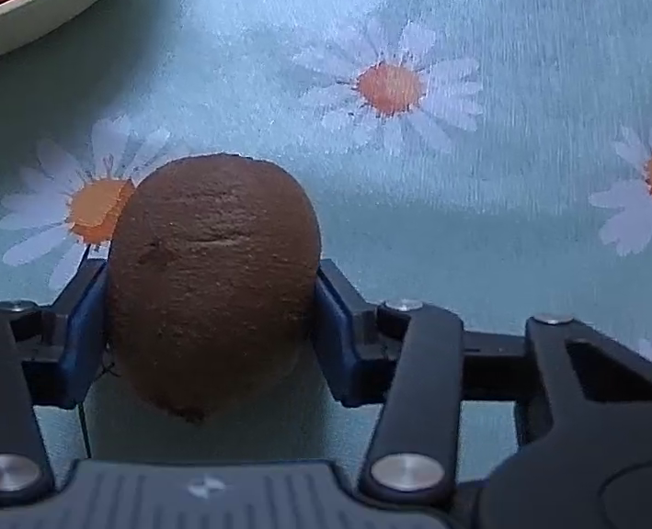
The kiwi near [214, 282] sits 12.1 centimeters from the camera.
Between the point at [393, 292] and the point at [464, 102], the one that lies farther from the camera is the point at [464, 102].
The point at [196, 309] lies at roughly 12.0 centimeters from the camera.
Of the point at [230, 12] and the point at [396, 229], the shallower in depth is the point at [396, 229].
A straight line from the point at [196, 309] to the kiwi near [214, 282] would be 0.6 centimeters long.
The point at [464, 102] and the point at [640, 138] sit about 6.2 centimeters from each other.
